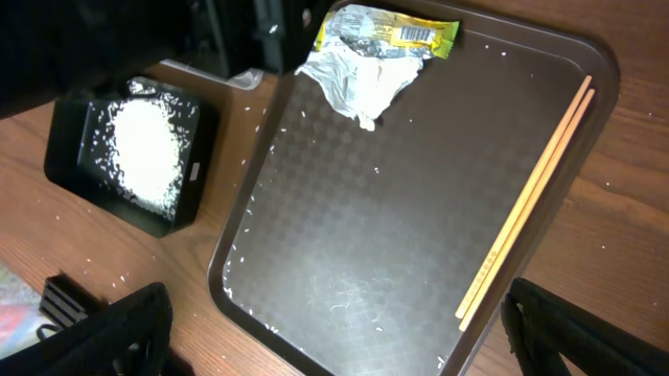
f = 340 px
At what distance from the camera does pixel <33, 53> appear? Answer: 121 mm
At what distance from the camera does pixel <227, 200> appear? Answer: 427 mm
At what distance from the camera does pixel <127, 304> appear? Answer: 79 mm
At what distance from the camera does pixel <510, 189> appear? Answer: 307 mm
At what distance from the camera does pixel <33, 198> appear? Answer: 580 mm
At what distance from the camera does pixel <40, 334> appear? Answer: 570 mm
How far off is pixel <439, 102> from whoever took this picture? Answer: 329 mm
